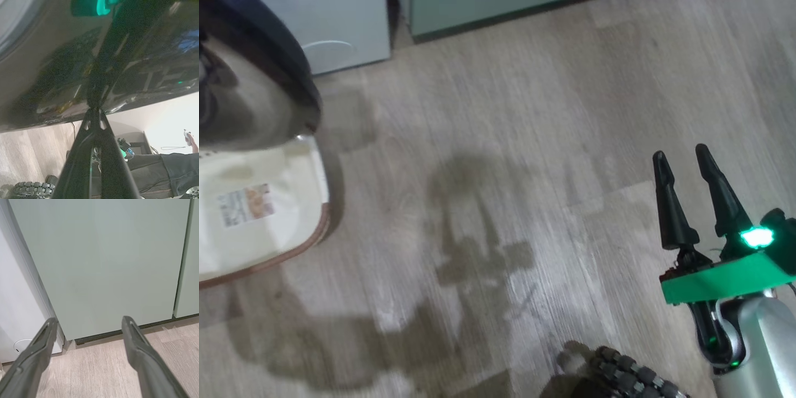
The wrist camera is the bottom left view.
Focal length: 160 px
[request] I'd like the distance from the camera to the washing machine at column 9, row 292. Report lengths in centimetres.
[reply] Around 43.2 centimetres.
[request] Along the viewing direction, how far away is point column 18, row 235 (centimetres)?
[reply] Roughly 37.3 centimetres from the viewpoint.
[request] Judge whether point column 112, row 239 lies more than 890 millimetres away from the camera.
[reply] no
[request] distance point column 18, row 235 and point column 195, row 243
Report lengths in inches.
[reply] ~18.6 inches
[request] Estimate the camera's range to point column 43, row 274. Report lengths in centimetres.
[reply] The depth is 42.4 centimetres.
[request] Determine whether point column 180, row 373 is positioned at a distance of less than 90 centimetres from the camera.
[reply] yes
